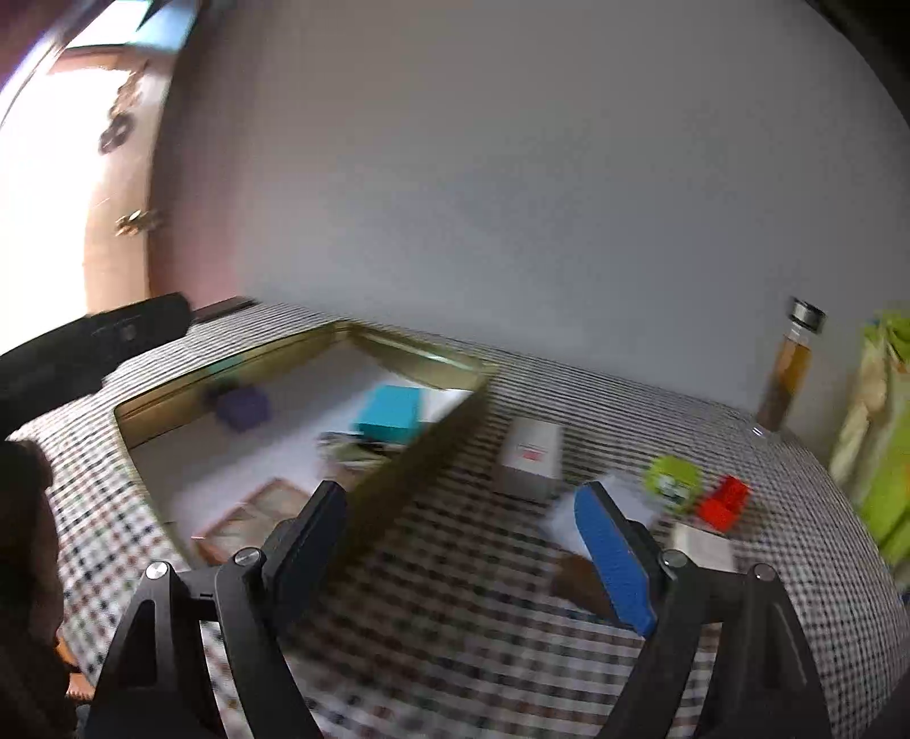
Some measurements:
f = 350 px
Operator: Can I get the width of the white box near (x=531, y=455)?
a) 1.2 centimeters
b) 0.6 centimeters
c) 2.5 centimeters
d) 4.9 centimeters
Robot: d
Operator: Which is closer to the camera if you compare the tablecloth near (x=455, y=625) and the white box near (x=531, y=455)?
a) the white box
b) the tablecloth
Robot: b
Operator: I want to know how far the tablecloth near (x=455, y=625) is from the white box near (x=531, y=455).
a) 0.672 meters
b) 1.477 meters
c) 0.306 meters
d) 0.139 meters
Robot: d
